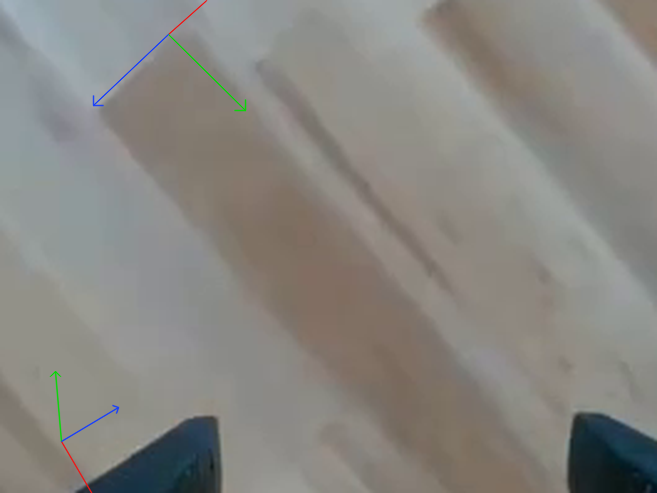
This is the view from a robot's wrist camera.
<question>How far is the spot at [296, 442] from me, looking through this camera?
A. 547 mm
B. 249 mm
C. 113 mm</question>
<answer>B. 249 mm</answer>
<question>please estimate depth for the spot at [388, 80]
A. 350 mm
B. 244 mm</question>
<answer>B. 244 mm</answer>
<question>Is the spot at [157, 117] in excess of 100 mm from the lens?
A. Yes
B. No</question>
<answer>A. Yes</answer>
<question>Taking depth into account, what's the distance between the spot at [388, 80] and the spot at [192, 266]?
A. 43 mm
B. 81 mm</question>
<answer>B. 81 mm</answer>
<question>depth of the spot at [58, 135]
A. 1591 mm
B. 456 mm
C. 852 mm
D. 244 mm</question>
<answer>D. 244 mm</answer>
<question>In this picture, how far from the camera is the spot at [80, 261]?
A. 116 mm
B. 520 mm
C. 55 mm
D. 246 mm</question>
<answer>D. 246 mm</answer>
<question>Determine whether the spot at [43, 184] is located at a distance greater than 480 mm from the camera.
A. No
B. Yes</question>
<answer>A. No</answer>
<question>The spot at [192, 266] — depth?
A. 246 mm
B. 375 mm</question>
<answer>A. 246 mm</answer>
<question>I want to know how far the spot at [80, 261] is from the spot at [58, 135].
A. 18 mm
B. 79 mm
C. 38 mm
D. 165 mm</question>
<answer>C. 38 mm</answer>
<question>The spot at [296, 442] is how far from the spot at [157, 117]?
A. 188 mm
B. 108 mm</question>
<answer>B. 108 mm</answer>
